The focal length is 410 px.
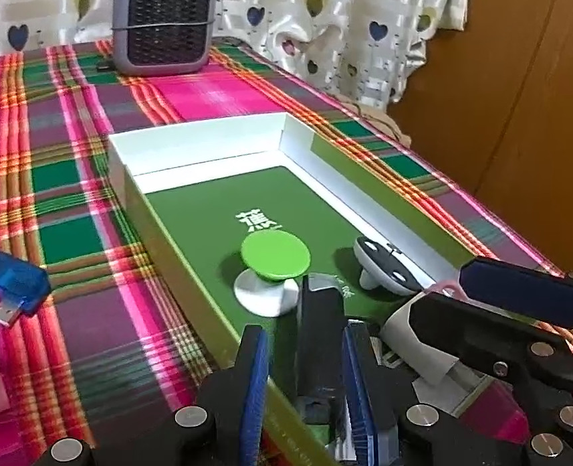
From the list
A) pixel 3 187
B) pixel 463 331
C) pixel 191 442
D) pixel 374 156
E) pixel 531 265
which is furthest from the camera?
pixel 374 156

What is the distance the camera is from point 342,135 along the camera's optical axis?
393mm

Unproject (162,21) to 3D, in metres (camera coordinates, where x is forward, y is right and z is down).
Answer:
(0.395, -0.138, -0.231)

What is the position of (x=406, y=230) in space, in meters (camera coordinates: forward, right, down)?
(0.255, 0.076, -0.001)

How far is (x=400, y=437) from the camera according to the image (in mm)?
74

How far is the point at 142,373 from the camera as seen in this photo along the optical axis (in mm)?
168

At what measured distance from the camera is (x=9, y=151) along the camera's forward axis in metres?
0.27

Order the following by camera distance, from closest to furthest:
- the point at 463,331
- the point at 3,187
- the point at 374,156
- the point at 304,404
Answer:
the point at 463,331, the point at 304,404, the point at 3,187, the point at 374,156

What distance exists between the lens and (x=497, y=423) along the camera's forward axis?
172mm

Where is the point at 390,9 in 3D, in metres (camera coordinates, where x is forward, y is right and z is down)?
(0.870, 0.248, -0.542)

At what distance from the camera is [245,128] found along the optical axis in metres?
0.31

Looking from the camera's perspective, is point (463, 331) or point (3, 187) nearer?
point (463, 331)

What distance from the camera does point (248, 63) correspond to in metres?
0.53

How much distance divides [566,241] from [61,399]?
0.99 meters

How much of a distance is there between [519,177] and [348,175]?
785mm

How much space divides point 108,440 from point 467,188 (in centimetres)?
104.6

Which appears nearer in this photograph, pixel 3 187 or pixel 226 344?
pixel 226 344

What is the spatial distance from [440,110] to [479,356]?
3.416 ft

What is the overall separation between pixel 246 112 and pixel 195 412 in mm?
354

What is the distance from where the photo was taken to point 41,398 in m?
0.14

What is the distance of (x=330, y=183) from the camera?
300mm

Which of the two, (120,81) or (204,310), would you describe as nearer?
(204,310)

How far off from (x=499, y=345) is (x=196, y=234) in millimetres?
179
